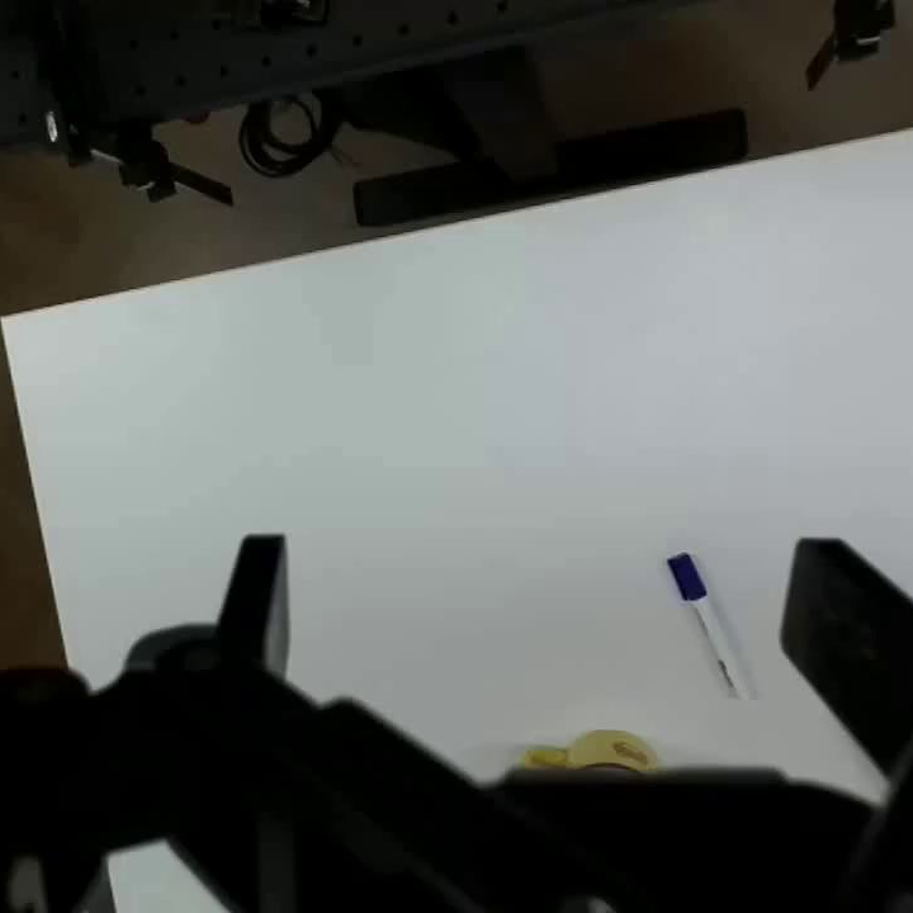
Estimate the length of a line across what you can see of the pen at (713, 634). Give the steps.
Real span ~ 13.2 cm
Endpoints: (676, 556), (743, 698)
Apparent span = sqrt((743 - 676)**2 + (698 - 556)**2) = 157 px
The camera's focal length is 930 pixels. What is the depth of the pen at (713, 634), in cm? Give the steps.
Depth = focal length * real span / apparent span = 930 * 13.2 / 157 = 78.2 cm
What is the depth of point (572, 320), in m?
0.79
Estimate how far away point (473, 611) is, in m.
0.84
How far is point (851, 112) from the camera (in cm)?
141.1
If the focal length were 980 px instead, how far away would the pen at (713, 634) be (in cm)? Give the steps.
Depth = focal length * real span / apparent span = 980 * 13.2 / 157 = 82.4 cm
